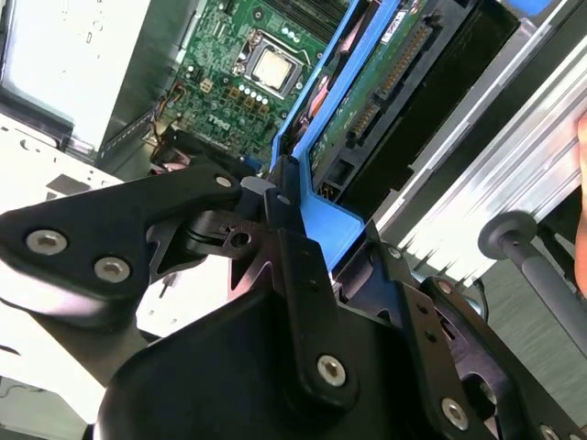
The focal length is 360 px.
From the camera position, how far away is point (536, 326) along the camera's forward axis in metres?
1.822

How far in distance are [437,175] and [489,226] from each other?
283 mm

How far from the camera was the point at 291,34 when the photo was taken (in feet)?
1.206

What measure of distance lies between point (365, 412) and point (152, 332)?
63.3 centimetres

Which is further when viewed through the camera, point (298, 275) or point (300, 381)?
point (298, 275)

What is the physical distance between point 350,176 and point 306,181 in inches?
0.66

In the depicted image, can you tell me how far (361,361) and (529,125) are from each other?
18.96 inches

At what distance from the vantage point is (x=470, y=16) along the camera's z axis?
110 mm

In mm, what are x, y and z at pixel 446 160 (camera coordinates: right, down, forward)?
(119, -44, 281)

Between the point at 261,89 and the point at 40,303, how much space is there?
14.73 inches

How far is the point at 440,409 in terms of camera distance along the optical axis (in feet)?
0.224

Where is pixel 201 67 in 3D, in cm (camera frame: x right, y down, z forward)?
(-9.9, -16.3, 39.0)

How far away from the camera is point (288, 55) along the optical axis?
15.00 inches

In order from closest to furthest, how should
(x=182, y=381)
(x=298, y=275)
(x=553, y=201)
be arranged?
(x=182, y=381) < (x=298, y=275) < (x=553, y=201)

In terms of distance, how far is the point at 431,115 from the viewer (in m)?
0.125

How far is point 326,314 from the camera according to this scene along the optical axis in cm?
7.7

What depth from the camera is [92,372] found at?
2.39 inches

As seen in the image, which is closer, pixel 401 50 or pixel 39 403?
pixel 401 50

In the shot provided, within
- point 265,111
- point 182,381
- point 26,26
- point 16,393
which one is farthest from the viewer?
point 16,393

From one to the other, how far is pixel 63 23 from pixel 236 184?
22.6 centimetres

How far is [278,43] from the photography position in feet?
1.232

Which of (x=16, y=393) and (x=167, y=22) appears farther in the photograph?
(x=16, y=393)

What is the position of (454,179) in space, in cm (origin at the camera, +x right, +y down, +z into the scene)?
(12.9, -3.1, 28.8)
